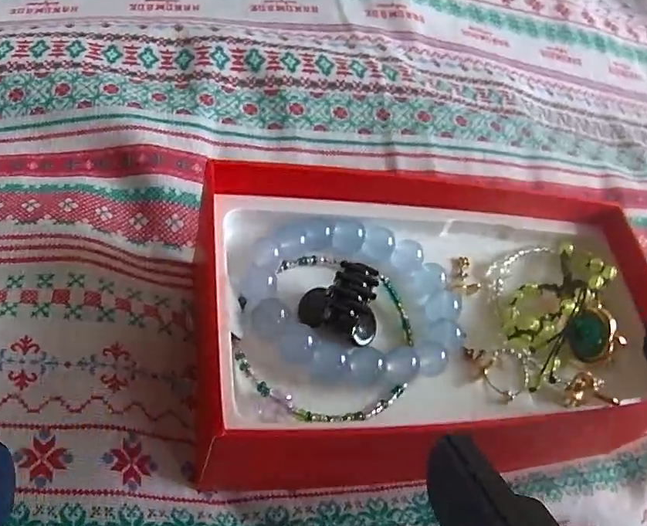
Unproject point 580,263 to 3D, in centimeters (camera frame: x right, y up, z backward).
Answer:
(10.7, 0.0, -21.6)

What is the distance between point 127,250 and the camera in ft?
0.68

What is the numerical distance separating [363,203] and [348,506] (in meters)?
0.11

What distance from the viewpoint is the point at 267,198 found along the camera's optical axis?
7.65 inches

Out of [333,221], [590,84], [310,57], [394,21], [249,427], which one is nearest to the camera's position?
[249,427]

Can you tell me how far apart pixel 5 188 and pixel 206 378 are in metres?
0.12

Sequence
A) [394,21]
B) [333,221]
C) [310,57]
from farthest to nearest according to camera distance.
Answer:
[394,21] > [310,57] > [333,221]

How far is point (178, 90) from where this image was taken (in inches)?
9.87

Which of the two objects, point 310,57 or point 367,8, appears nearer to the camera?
point 310,57

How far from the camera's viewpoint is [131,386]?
6.90 inches

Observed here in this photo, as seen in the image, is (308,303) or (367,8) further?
(367,8)

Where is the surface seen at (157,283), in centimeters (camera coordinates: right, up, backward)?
(-6.4, -0.8, -21.0)

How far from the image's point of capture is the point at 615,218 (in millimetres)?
231

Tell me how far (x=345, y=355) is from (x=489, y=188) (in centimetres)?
9.3

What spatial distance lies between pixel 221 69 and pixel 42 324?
0.508 feet

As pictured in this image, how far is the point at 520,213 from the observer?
8.86 inches

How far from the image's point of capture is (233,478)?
0.16 meters

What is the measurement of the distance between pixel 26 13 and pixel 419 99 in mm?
231

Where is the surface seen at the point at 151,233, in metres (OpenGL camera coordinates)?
(-0.068, 0.012, -0.218)

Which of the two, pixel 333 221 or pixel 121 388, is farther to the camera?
pixel 333 221

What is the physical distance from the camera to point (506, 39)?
37.2cm

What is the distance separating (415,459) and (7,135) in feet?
0.70

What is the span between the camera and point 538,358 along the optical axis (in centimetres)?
19.0
